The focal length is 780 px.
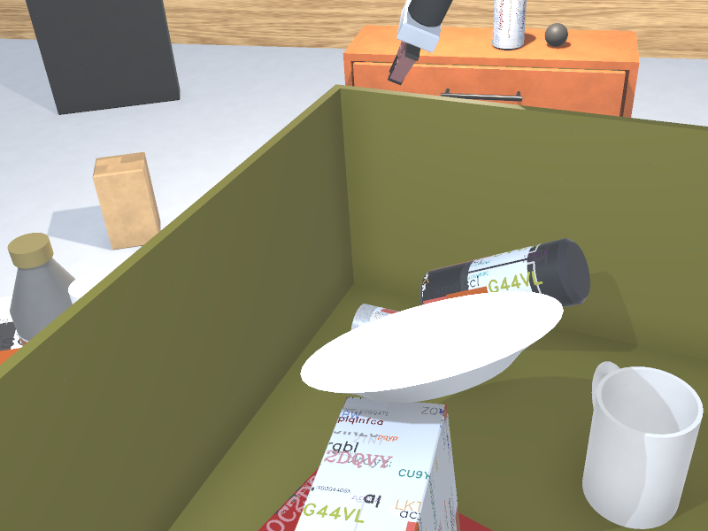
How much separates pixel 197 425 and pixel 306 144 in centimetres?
24.9

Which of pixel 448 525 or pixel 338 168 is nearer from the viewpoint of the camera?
pixel 448 525

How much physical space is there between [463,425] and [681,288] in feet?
0.729

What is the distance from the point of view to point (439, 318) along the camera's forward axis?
0.524 meters

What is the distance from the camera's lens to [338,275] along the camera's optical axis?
2.571 feet

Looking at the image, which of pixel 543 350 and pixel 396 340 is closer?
pixel 396 340

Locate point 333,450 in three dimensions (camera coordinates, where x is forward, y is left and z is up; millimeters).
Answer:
(415, 11, -99)

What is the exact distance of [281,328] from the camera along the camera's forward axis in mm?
689

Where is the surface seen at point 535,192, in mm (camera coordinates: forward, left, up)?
(679, -158, 64)

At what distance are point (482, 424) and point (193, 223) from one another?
11.57 inches

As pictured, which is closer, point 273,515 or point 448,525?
point 448,525

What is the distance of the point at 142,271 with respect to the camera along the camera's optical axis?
49.2 centimetres

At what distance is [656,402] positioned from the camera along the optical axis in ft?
1.867

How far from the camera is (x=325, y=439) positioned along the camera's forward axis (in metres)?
0.645

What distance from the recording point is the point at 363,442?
16.39 inches

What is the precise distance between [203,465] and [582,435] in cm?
30.5

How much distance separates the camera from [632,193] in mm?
642
